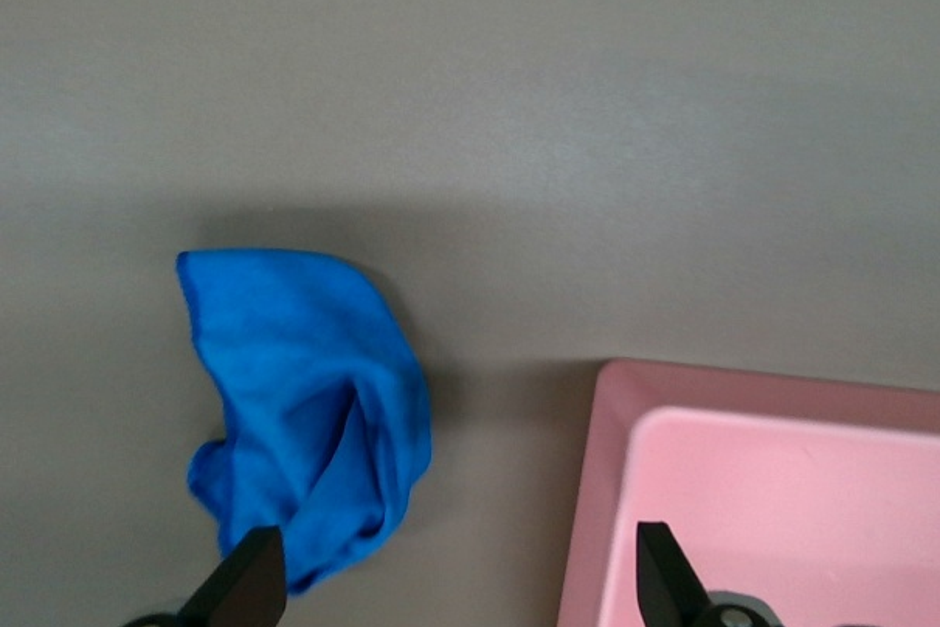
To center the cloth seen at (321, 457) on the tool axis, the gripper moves 7.4 cm left and 2.3 cm down.
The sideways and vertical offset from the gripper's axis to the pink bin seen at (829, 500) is 20.0 cm right and 6.6 cm down.
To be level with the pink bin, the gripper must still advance 16.8 cm.
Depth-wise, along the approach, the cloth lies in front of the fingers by 12.6 cm.
